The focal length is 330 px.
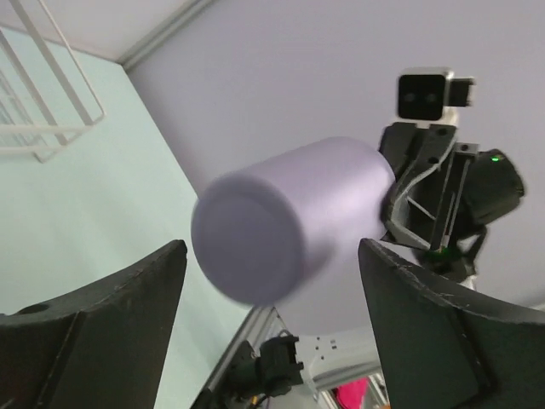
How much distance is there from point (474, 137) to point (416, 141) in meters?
0.573

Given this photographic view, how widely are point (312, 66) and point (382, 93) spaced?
177 millimetres

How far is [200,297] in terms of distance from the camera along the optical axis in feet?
2.200

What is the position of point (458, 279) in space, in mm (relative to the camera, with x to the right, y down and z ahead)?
(203, 80, 366)

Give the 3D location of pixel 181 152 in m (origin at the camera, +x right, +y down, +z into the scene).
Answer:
(-0.256, -0.151, 0.908)

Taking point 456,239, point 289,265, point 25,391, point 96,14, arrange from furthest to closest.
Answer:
point 96,14, point 456,239, point 289,265, point 25,391

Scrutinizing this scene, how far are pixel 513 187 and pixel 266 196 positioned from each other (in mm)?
279

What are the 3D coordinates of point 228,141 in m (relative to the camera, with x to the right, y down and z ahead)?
(-0.123, -0.174, 0.873)

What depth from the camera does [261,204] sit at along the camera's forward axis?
0.492 feet

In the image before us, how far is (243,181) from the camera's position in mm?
152

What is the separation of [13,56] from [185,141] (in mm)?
438

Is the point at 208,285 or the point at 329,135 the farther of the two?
the point at 329,135

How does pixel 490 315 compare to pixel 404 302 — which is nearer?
pixel 490 315

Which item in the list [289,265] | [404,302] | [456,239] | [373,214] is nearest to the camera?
[404,302]

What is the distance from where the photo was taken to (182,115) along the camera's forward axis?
34.98 inches

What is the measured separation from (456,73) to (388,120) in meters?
0.168

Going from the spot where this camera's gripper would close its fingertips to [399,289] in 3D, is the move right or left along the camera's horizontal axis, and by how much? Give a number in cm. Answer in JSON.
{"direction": "right", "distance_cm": 4.0}

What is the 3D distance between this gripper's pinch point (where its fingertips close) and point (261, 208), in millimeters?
18

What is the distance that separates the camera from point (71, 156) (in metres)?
0.553

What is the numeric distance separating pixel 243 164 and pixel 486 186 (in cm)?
63.7

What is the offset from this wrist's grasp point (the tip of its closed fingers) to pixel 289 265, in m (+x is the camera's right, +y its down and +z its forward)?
(0.008, 0.009, 0.001)

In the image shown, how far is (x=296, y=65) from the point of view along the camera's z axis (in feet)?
2.610

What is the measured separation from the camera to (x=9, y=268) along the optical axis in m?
0.386

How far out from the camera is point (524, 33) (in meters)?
0.674

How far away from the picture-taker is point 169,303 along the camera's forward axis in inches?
4.96

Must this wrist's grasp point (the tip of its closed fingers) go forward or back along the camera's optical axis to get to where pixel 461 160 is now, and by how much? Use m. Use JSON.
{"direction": "forward", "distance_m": 0.141}

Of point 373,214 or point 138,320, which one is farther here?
point 373,214
